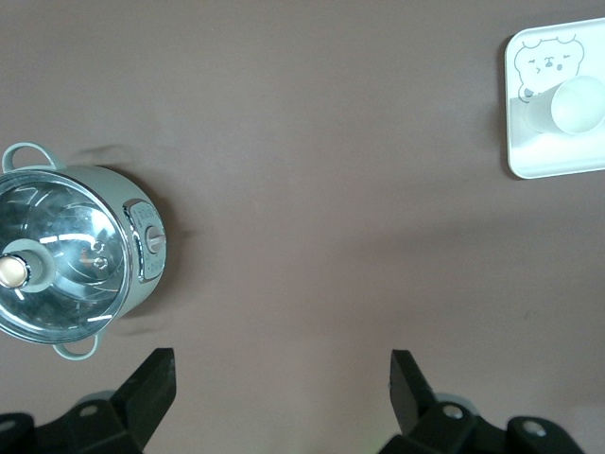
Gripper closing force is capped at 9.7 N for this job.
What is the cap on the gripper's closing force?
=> 9.7 N
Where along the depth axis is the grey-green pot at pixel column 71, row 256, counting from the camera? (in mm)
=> 544 mm.
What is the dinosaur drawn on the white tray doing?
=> The drawing on the tray is a bear-like animal face, not a dinosaur.
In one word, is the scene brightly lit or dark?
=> Bright
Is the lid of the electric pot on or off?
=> On
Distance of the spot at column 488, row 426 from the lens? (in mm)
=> 105 mm.
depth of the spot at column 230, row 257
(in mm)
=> 619 mm.
